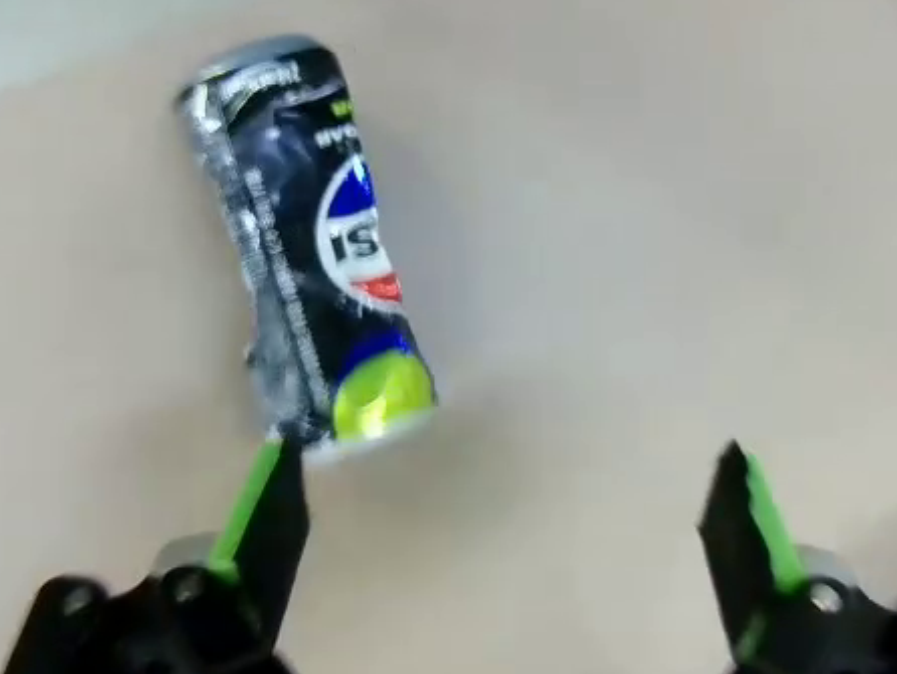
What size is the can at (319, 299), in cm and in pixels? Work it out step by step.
Actual span ≈ 11.3 cm
Opposite edges: (245, 46), (362, 446)
Span in the image = sqrt((362 - 245)^2 + (446 - 46)^2) = 417 px
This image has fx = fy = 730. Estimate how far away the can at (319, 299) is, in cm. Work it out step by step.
Distance = focal length * actual span / span in the image = 730 * 11.3 / 417 = 19.8 cm
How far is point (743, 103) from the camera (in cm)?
26.6
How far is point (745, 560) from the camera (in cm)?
10.9
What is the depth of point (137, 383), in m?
0.225
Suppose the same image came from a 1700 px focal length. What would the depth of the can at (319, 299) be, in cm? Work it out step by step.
Distance = focal length * actual span / span in the image = 1700 * 11.3 / 417 = 46.1 cm
